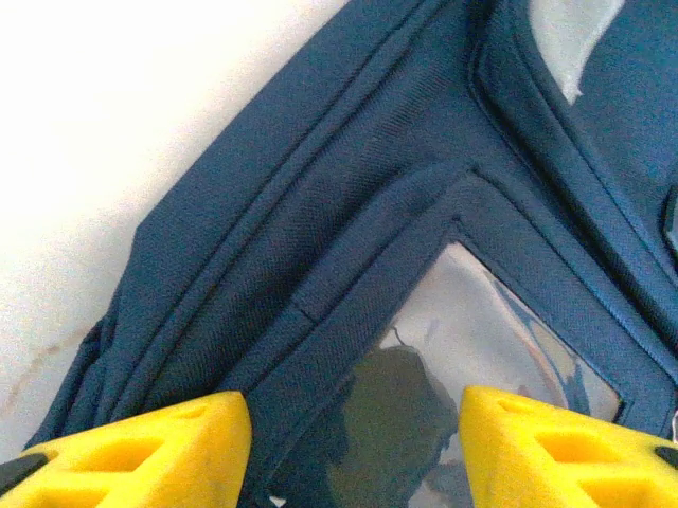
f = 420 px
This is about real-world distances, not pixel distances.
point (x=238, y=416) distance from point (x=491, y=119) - 11.8cm
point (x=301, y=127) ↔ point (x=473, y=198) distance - 5.8cm
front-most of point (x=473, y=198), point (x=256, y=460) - Point (x=256, y=460)
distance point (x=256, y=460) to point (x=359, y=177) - 7.7cm
